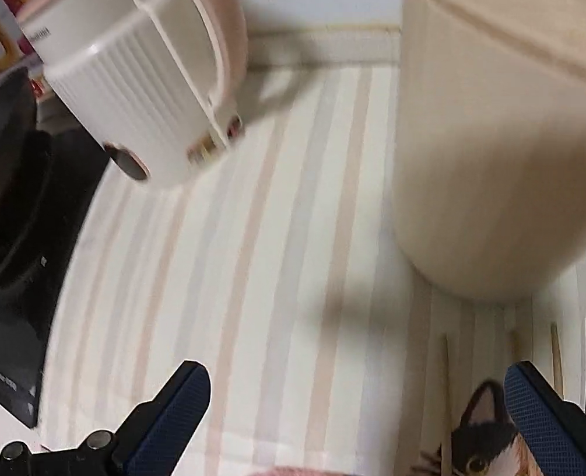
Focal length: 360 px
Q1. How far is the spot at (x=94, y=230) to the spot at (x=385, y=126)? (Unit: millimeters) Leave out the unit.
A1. 320

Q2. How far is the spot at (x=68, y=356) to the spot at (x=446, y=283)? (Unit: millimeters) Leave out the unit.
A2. 353

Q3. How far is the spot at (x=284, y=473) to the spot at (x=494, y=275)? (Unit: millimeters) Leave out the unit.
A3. 193

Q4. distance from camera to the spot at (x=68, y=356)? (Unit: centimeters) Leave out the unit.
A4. 30

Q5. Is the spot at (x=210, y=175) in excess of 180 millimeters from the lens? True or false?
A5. true

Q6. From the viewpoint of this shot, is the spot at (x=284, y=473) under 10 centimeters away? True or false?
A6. false

